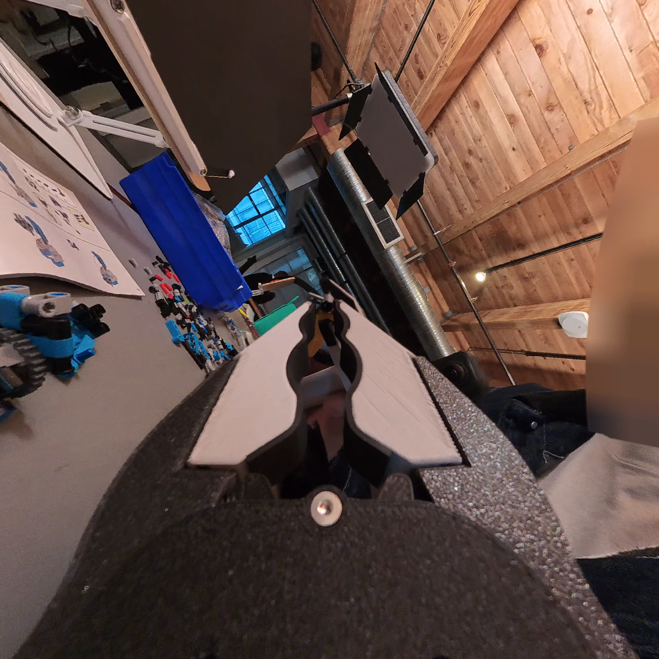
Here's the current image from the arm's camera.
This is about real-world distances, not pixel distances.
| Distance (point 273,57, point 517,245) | 337.9 cm |
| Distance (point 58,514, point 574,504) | 36.9 cm |
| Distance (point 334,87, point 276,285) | 405.7 cm |
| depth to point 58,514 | 11.4 cm |
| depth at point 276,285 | 174.0 cm |
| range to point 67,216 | 25.3 cm |
